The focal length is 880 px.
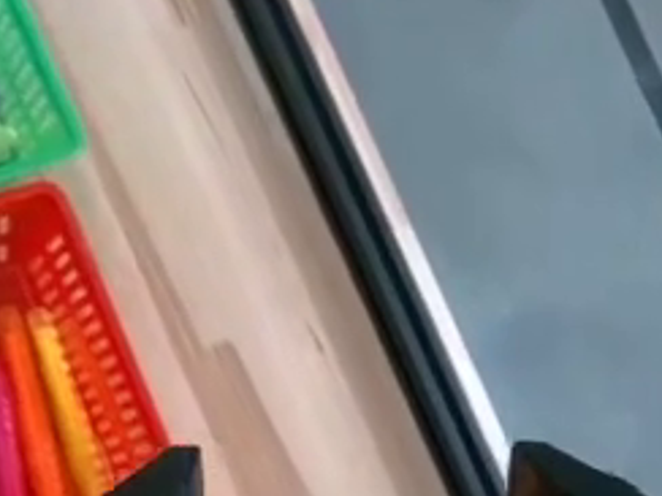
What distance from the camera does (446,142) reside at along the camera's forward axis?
1583 millimetres

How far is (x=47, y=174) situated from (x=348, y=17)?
1.251 m

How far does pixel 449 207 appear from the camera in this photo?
1.546 metres

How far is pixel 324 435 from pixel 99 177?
0.153 m

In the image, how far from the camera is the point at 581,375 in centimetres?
157.0

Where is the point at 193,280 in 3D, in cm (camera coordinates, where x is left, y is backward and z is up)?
(6.2, -39.2, -1.5)

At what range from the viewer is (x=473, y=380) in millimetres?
431

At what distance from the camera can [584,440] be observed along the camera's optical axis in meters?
1.532

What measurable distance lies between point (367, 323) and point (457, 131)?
1.218 metres

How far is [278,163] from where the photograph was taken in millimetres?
426

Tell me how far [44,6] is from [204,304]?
151 mm

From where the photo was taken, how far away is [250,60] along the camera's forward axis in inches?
17.15

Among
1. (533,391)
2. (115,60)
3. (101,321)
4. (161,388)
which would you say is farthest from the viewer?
(533,391)

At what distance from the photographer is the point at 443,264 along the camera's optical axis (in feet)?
4.943

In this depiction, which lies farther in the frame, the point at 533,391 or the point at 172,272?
the point at 533,391

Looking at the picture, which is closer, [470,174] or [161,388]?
[161,388]

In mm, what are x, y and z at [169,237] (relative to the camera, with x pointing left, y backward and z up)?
(72, -393, 4)

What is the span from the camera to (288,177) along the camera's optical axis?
427 millimetres

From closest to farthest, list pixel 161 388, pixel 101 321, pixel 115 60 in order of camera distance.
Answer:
pixel 101 321, pixel 161 388, pixel 115 60

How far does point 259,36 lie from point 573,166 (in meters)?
1.360

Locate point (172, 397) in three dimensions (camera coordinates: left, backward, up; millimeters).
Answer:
(69, -373, -64)

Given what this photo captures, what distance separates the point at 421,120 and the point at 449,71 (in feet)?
0.402
